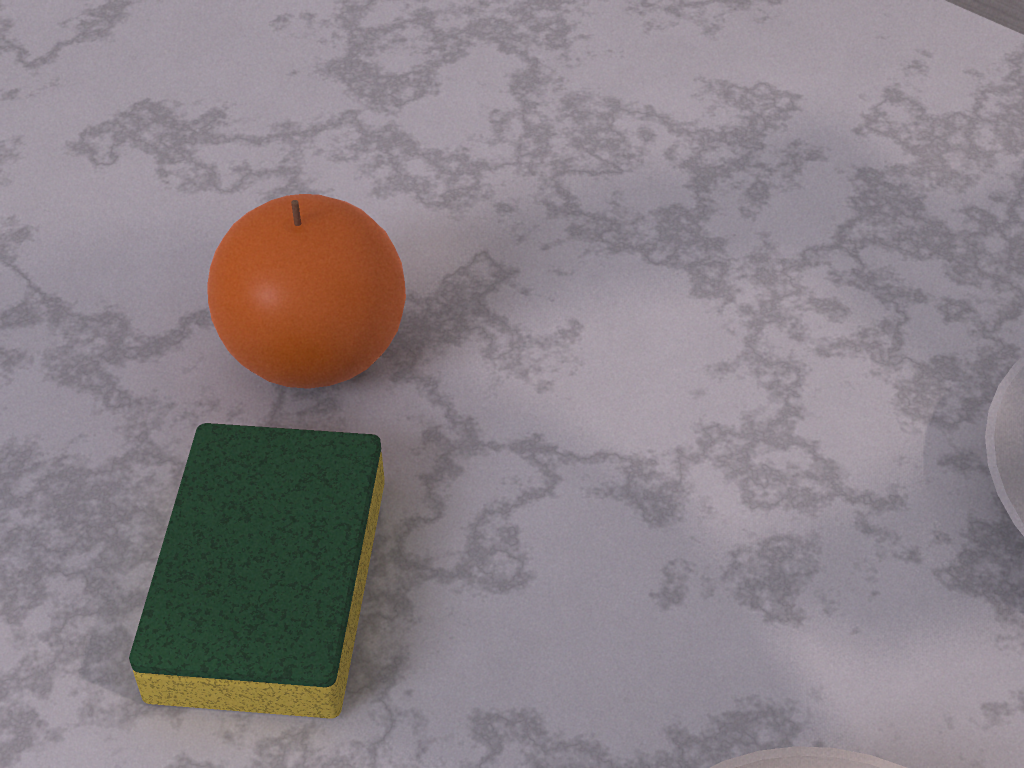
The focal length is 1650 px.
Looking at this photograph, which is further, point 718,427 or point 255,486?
point 718,427

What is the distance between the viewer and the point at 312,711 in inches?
20.60

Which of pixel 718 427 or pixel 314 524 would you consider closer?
pixel 314 524

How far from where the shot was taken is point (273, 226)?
1.925 ft

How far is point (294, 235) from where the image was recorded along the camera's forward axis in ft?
1.911

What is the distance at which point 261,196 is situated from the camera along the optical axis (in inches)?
27.46

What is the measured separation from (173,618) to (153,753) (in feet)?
0.139

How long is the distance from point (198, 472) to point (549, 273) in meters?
0.175

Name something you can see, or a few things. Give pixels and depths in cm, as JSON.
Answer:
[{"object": "sponge", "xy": [261, 572], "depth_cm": 53.5}]

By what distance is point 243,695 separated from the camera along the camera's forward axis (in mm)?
520

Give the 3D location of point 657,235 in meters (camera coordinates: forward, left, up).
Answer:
(0.679, -0.060, 0.061)

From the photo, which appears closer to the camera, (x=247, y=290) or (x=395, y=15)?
(x=247, y=290)

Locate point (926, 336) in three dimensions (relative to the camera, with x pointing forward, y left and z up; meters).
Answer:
(0.639, -0.160, 0.018)

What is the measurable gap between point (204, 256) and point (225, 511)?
15.6 cm

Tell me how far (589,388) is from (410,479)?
3.10 inches

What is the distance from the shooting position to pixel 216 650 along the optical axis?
515mm

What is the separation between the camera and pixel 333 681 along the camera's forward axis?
512 mm

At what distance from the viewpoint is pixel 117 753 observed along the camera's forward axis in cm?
52.0
